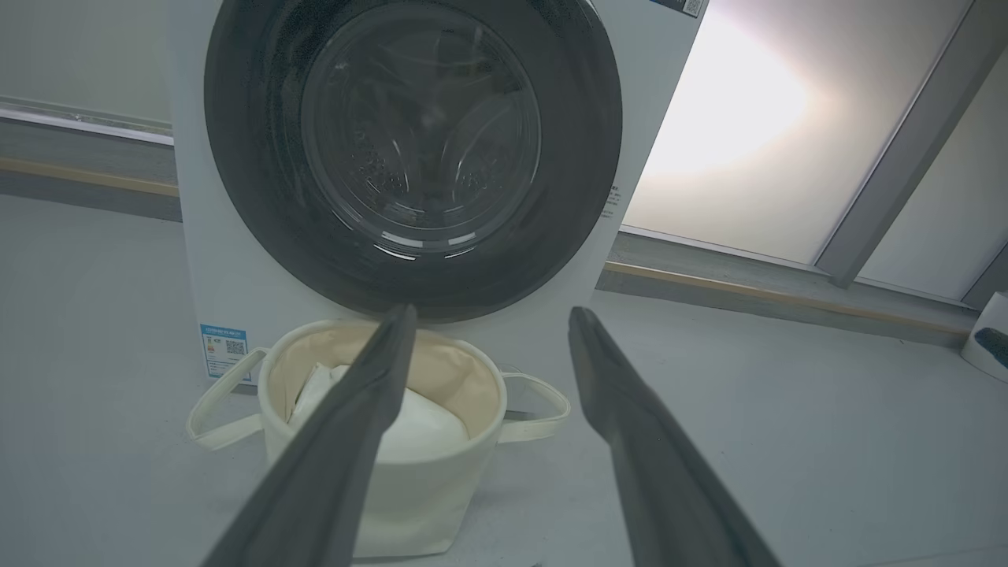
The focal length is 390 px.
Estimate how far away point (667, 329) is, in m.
1.224
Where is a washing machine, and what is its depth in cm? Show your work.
Pixel: (414, 135)
Endpoints: (180, 195), (631, 195)
Apparent span = 631 − 180 = 451 px
Physical span ≈ 59.9 cm
Depth = focal length × physical span / apparent span = 390 × 59.9 / 451 = 51.8 cm
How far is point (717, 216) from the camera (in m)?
1.698
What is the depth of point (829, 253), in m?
1.805
